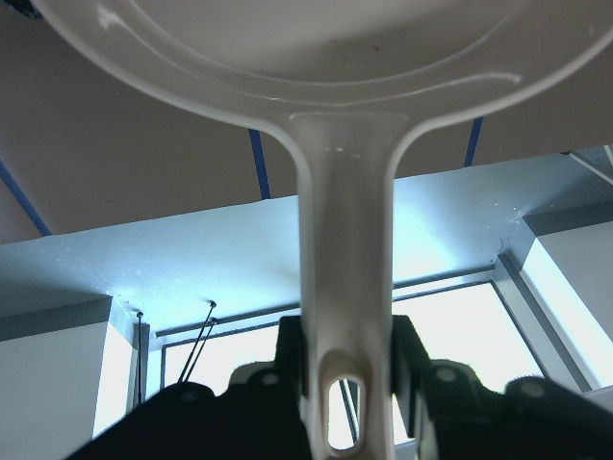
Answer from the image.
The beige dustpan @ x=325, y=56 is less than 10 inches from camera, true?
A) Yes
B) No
A)
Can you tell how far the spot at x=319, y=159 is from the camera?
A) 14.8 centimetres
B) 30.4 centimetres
A)
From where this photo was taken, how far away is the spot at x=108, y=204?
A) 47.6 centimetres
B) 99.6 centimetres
A)
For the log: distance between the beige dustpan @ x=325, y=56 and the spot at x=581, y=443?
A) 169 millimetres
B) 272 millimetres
A)
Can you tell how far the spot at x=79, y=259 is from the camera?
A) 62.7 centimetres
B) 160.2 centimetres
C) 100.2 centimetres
B)
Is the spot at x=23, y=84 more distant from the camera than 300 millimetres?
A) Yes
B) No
A)
